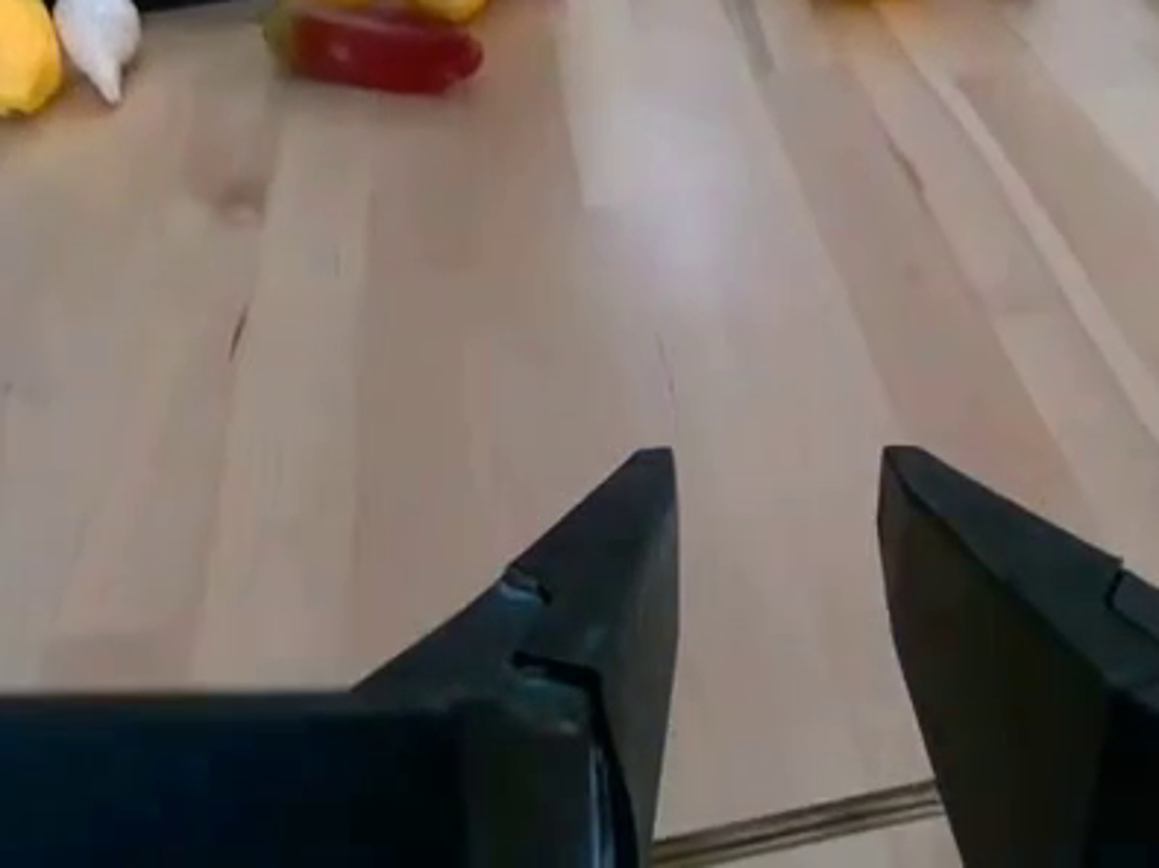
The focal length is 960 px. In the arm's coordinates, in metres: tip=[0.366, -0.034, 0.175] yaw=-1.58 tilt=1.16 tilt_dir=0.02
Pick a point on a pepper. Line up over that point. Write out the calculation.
Pepper: at (374, 48)
Where the gripper would land: below the picture
Offset right in the picture ≈ -0.172 m
Offset up in the picture ≈ 0.377 m
Picture right, in the arm's axes = (cos(yaw), sin(yaw)) = (cos(-1.58), sin(-1.58)) = (-0.009, -1.000)
Picture up, in the arm's axes = (-sin(yaw), cos(yaw)) = (1.000, -0.009)
Move = offset right × picture right + offset up × picture up = -0.172 × (-0.009, -1.000) + 0.377 × (1.000, -0.009) = (0.379, 0.169) m
Target = tip + move = (0.366, -0.034) + (0.379, 0.169) = (0.745, 0.135) m
Distance to move = √(0.379² + 0.169²) = 0.415 m
Already lined up (within 0.02 m)? 0.415 ≥ 0.02, so no
